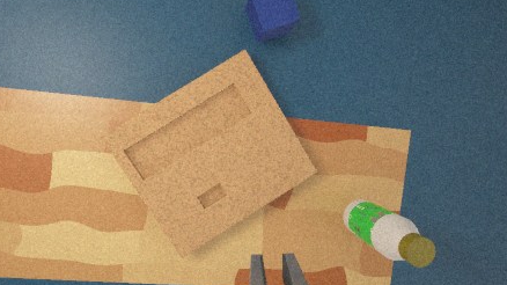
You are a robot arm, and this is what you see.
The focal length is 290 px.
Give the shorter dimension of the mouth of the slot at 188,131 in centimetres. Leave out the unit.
4.2
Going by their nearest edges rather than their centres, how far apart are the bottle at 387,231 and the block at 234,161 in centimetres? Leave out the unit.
7.2
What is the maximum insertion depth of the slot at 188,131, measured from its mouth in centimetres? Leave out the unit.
0.6
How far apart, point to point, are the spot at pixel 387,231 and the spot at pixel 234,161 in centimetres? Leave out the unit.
18.5
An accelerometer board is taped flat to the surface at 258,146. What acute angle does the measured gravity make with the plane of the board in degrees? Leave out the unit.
90
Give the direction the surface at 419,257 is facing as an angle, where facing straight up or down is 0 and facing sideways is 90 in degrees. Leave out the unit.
0
